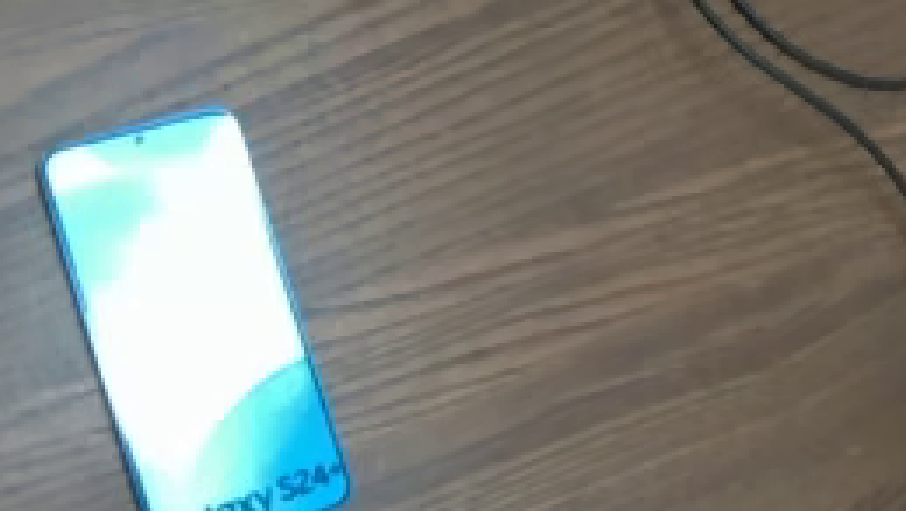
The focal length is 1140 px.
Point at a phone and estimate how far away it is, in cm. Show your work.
Pixel: (159, 215)
Edges: (96, 366), (296, 304)
Span in the image = √((296 − 96)² + (366 − 304)²) = 209 px
Real span ≈ 7.6 cm
Depth = focal length × real span / span in the image = 1140 × 7.6 / 209 = 41.5 cm
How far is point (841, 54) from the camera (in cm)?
56.6
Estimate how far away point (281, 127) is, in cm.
45.3
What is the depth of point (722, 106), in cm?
53.3
